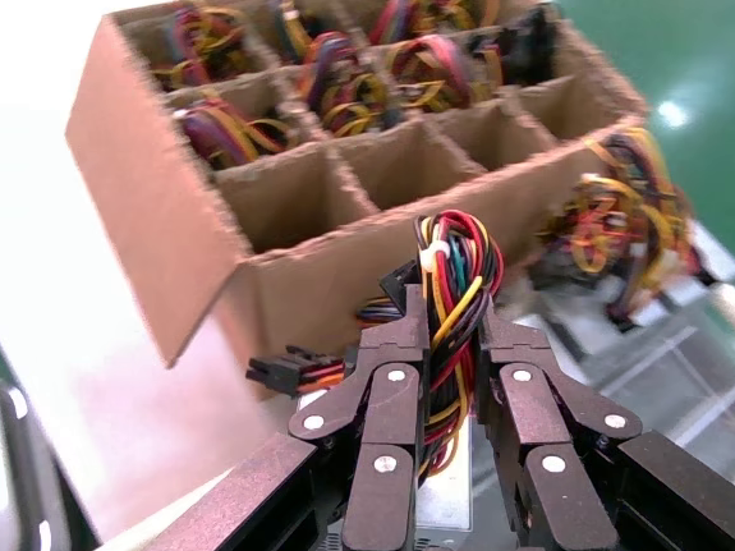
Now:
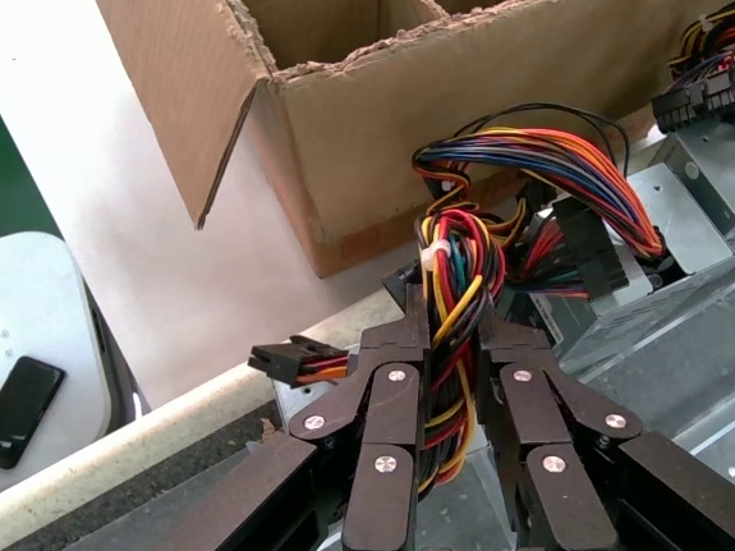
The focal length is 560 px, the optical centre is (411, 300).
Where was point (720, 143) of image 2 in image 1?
[572, 298]
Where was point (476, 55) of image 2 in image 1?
[397, 239]
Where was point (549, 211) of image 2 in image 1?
hidden
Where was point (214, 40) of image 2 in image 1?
[201, 230]
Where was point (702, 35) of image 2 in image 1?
[558, 218]
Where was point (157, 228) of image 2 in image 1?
[109, 359]
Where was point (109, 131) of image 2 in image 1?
[64, 271]
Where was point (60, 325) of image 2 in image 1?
out of view
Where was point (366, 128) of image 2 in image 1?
[315, 291]
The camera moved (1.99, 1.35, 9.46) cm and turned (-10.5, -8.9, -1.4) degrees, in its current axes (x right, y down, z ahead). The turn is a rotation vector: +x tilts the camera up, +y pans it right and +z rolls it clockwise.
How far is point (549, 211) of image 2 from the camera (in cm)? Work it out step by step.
Match in image 1: hidden, so can't triangulate
Estimated depth ≈ 28.4 cm
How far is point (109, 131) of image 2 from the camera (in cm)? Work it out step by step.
Match in image 1: (64, 271)
Lens distortion: small
With the camera's turn undone = (64, 271) rotated by (10.5, 8.9, 1.4) degrees = (169, 165)
Parallax in x = 169 − 109 = 60 px
Pixels from centre = 169 − 411 = -242 px
Depth = (focal length × move right − pixels from centre × move ahead) ÷ parallax = (560 × 1.99 − (-242) × 9.46) ÷ 60 = (1114.4 − (-2289.32)) ÷ 60 = 3403.72 ÷ 60 = 56.7 cm
